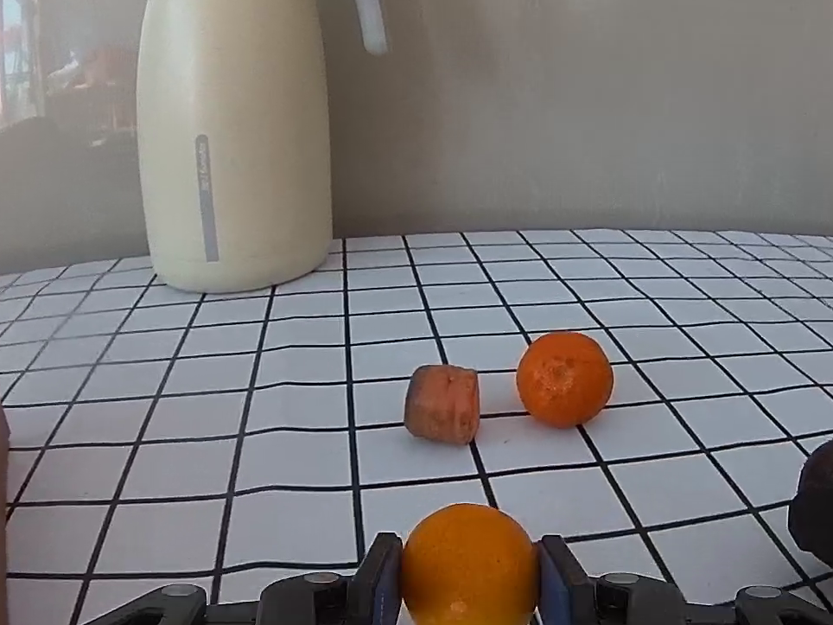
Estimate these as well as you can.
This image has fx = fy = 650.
Do you know how wide the tangerine at x=564, y=377 is (centimeters)? Answer: approx. 3.8cm
Estimate the camera's range to the cream thermos jug. Answer in centimeters. Answer: approx. 33.2cm
